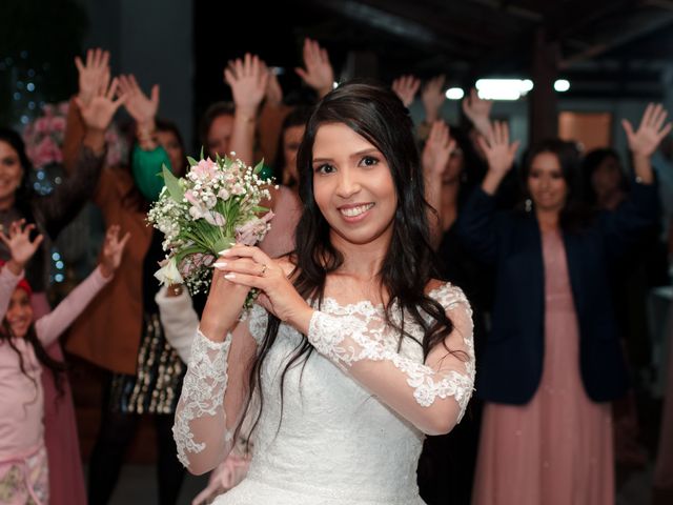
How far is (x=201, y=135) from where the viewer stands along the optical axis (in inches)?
172

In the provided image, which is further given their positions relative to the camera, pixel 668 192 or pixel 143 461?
pixel 668 192

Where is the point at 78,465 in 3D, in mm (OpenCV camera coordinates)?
(-895, 738, 3729)

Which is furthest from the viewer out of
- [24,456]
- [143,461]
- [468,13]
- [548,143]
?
[468,13]

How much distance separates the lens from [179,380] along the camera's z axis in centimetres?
385

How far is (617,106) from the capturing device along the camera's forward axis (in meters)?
12.3

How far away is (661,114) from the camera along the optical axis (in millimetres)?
3744

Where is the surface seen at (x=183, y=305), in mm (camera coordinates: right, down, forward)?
(-485, 168, 3412)

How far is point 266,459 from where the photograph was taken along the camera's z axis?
210cm

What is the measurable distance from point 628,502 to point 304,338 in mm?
2914

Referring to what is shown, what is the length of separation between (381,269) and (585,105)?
10661mm

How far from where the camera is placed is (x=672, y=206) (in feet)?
22.4

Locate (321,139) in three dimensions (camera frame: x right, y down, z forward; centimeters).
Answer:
(-3, -22, 208)

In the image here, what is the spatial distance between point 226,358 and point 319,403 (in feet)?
0.70

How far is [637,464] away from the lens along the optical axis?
17.0 feet

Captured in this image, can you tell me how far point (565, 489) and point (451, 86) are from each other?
5849 mm

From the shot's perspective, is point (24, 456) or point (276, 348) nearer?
point (276, 348)

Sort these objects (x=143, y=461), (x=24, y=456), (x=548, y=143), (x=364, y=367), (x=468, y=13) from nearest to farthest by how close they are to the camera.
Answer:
(x=364, y=367)
(x=24, y=456)
(x=548, y=143)
(x=143, y=461)
(x=468, y=13)

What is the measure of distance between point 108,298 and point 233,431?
6.47 feet

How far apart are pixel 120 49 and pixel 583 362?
16.3 feet

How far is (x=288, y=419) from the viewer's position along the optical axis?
208 centimetres

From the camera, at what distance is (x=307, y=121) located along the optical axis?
2.15 m

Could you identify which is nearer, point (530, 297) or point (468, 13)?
point (530, 297)
